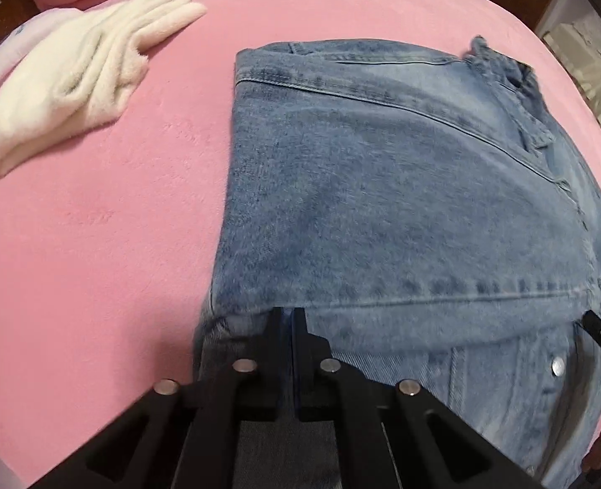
How far back from the lens is the blue denim jacket near (399, 198)?
approximately 15.2 centimeters
Camera distance of the pink bed cover near (86, 232)?
approximately 13.9 centimeters
How far from the camera would you say point (409, 113) is?
approximately 17.2 centimeters
